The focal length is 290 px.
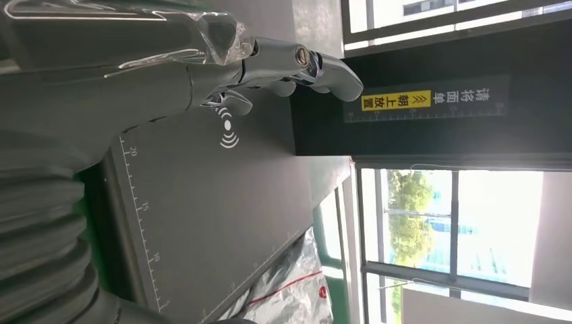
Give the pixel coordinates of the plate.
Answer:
[203,203]

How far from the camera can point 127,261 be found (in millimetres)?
206
